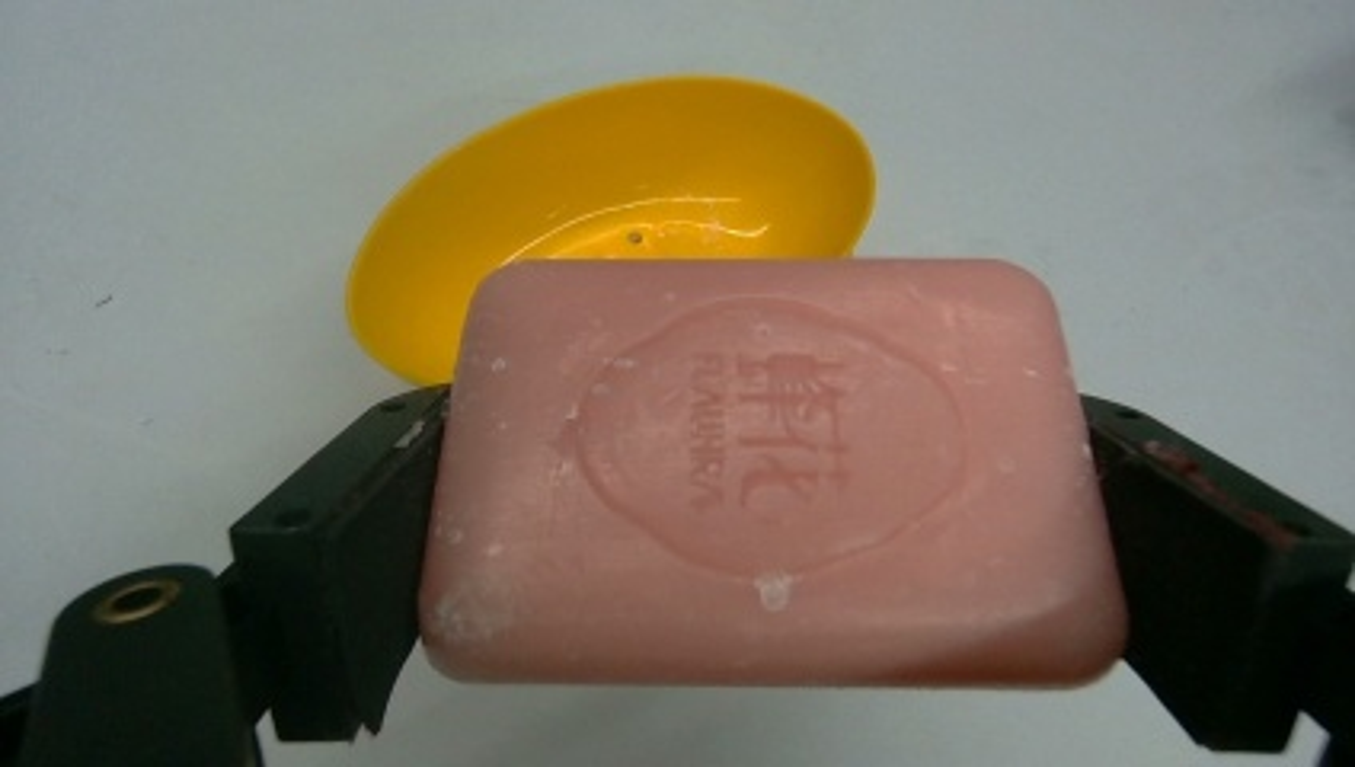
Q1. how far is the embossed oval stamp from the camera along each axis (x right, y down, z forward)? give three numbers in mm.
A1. 10, 9, 75

